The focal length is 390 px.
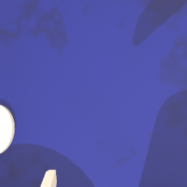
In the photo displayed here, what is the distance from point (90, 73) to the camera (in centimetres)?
17.8

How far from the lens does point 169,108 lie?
158 millimetres

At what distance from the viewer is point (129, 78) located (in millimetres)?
168

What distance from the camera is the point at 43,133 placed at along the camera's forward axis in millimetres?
186

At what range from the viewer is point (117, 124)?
6.64 inches

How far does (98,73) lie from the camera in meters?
0.176

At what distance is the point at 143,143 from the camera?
0.531 feet
